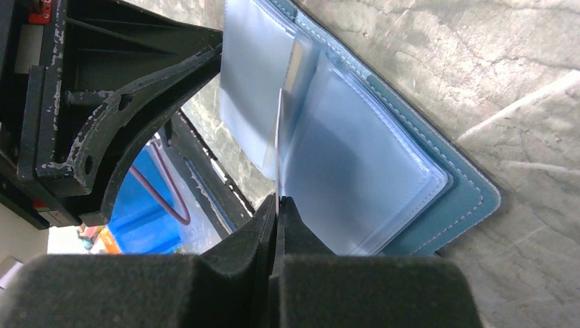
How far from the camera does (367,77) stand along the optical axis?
0.110m

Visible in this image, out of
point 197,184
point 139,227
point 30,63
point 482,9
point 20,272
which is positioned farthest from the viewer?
point 139,227

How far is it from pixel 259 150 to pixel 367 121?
8.7 centimetres

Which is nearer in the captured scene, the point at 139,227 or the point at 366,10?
the point at 366,10

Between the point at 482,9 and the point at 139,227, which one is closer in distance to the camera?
the point at 482,9

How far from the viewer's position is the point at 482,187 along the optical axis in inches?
3.58

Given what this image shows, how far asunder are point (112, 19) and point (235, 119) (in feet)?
0.268

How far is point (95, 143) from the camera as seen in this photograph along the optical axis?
123 millimetres

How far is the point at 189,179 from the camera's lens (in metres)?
0.398

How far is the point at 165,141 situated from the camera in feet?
1.338

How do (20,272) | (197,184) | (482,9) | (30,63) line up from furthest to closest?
(197,184) > (30,63) > (482,9) > (20,272)

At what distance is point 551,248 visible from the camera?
86 millimetres

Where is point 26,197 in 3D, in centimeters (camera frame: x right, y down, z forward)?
(-10.6, 1.4, 12.4)

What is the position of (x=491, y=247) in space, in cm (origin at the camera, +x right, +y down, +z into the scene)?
(6.5, 2.7, 10.0)

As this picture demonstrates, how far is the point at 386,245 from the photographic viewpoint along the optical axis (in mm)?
126

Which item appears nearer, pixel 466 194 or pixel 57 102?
pixel 466 194

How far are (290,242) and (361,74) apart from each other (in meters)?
0.064

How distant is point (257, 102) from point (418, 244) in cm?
10.3

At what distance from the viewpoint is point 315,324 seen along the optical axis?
2.9 cm

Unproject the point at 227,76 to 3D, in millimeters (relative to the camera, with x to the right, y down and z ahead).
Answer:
(-36, -50, 179)

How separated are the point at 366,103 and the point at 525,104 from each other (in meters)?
0.046

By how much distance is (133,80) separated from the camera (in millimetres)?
138

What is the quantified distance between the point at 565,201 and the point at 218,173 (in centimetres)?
26.4
